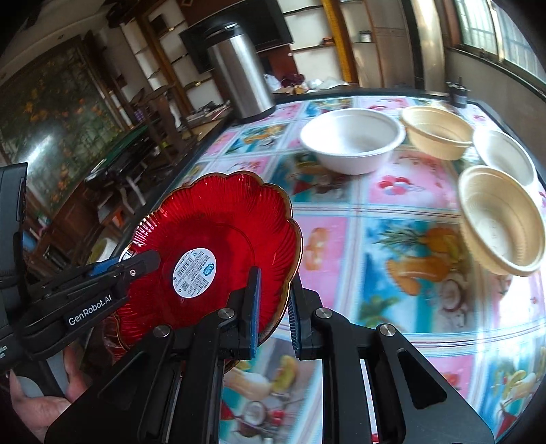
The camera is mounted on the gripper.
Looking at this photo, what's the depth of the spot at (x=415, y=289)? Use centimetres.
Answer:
15.3 cm.
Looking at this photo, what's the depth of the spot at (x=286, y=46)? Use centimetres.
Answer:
163.1 cm.
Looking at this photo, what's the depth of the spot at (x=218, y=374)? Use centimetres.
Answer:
5.2 cm.
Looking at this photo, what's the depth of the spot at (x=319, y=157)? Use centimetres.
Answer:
25.5 cm.
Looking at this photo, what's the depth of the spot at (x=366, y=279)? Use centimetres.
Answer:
17.8 cm.
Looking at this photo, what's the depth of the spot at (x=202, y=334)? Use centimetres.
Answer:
6.5 cm.
